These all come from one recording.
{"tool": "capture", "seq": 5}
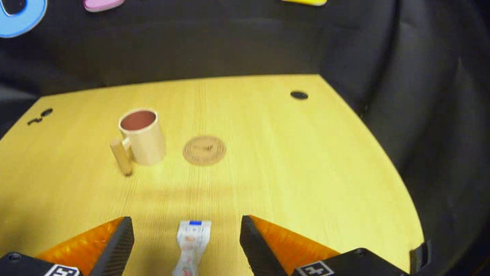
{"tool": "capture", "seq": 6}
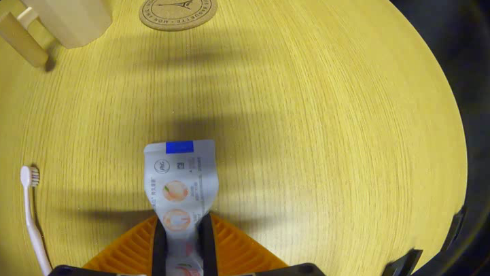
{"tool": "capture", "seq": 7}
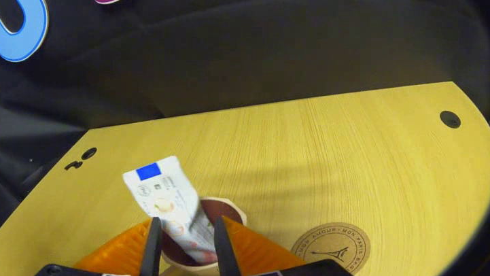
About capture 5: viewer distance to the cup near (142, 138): 361 millimetres
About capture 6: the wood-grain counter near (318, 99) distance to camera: 186 millimetres
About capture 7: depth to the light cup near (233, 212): 167 millimetres
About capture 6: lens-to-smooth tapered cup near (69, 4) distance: 120 millimetres
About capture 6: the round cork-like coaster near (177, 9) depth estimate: 200 millimetres
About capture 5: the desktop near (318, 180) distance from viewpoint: 389 millimetres
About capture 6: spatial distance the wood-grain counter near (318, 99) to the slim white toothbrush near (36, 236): 296 millimetres
